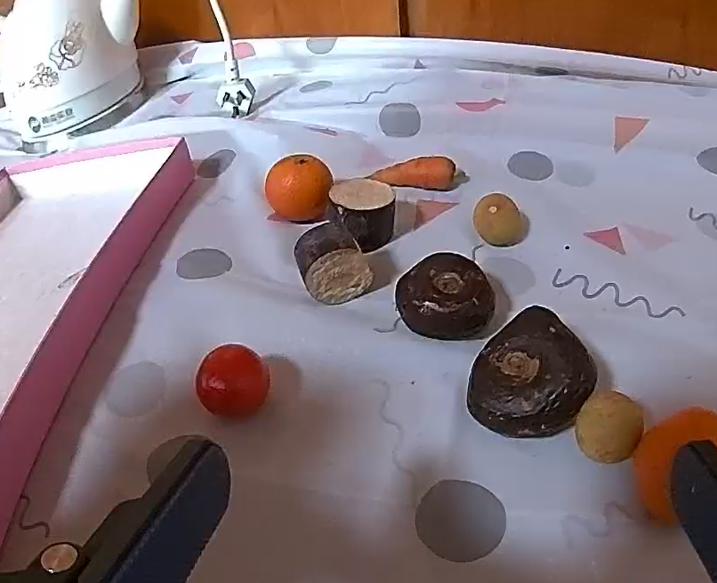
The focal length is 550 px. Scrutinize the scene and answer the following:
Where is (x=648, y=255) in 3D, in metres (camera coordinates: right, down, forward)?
(0.157, -0.019, 0.268)

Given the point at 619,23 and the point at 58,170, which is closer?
the point at 58,170

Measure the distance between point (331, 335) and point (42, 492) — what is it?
148mm

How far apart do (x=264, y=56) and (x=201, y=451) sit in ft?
1.601

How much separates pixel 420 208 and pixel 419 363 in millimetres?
121

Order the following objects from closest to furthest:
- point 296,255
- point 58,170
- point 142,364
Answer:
point 142,364
point 296,255
point 58,170

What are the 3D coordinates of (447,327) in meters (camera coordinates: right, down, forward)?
(0.037, 0.015, 0.228)

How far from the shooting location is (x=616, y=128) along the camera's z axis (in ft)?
1.106

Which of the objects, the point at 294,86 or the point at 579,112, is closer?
the point at 579,112

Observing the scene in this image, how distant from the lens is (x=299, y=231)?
30.7 centimetres

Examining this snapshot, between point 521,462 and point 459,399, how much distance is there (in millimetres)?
37

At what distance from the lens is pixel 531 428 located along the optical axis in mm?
183

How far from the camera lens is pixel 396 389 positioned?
0.219 metres

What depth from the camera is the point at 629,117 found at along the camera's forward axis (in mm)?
331

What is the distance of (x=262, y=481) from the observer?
19.0 centimetres

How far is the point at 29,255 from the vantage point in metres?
0.323

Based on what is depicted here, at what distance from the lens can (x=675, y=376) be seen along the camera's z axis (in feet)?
0.670

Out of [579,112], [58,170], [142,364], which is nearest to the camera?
[142,364]

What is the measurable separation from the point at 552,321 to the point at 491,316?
3.8 centimetres

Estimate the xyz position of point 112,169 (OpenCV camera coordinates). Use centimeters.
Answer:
(-18.5, -8.7, 37.0)

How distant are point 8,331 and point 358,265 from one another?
20.4 centimetres

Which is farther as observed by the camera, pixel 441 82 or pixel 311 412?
pixel 441 82

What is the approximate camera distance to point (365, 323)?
0.818 feet
